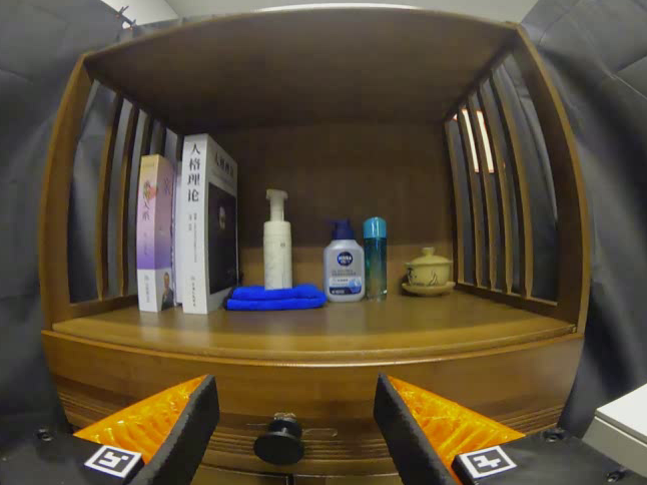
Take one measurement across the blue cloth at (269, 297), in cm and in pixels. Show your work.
True size: about 13.3 cm
Edges: (227, 299), (324, 295)
Size in the image = sqrt((324 - 227)^2 + (299 - 295)^2) = 97 px
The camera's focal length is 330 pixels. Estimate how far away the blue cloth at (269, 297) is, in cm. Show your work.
Depth = focal length * true size / size in the image = 330 * 13.3 / 97 = 45.2 cm
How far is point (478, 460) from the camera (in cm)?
6.3
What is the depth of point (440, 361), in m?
0.231
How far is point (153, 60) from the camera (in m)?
0.334
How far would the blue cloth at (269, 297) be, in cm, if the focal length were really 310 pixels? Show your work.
Depth = focal length * true size / size in the image = 310 * 13.3 / 97 = 42.5 cm
